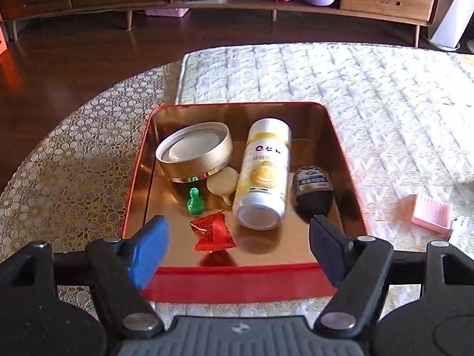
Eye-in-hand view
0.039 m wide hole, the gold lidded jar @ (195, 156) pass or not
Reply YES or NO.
NO.
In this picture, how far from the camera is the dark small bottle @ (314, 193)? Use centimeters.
30.3
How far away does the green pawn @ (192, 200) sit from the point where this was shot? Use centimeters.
30.3
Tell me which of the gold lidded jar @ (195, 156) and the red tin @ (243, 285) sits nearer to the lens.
red tin
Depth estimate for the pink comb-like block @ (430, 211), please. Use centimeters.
30.3
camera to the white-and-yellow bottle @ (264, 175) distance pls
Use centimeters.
28.3
